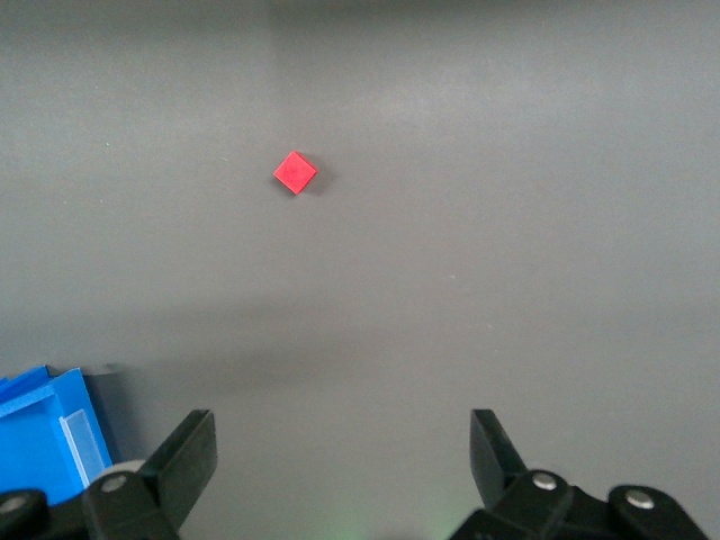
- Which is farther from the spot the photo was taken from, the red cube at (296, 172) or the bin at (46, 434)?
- That's the bin.
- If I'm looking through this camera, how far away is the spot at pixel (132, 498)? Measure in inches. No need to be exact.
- About 4 inches from the camera.
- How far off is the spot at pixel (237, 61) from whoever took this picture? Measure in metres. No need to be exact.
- It's about 0.50 metres away.
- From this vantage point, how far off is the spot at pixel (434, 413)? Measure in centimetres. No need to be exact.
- It's about 61 centimetres away.
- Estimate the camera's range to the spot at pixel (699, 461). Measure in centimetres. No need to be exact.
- That's 64 centimetres.
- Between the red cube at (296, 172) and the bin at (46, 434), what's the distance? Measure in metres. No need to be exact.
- roughly 0.49 metres
